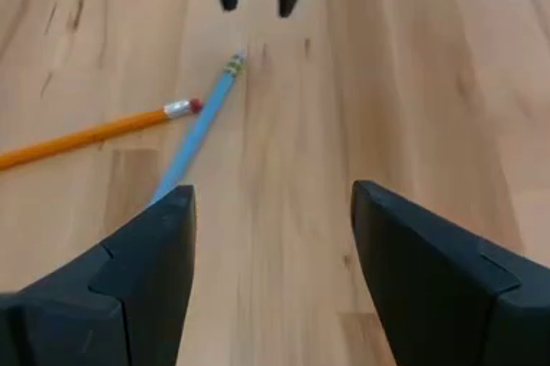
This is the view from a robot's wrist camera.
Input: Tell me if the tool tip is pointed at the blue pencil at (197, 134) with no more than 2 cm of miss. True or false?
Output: False.
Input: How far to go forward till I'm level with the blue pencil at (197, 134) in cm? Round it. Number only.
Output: 15
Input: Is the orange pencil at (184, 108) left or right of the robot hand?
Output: left
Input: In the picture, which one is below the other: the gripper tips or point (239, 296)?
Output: Point (239, 296).
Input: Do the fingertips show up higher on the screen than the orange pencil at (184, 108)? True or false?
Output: False.
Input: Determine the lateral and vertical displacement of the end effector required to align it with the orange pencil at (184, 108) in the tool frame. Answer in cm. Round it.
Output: 4 to the left, 3 down
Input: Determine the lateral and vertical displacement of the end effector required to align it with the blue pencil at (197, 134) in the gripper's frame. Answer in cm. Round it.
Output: 3 to the left, 4 down
